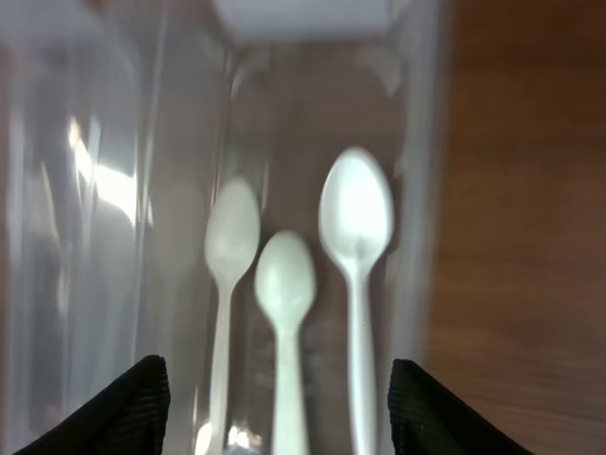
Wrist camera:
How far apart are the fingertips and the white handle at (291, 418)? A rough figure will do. about 17cm
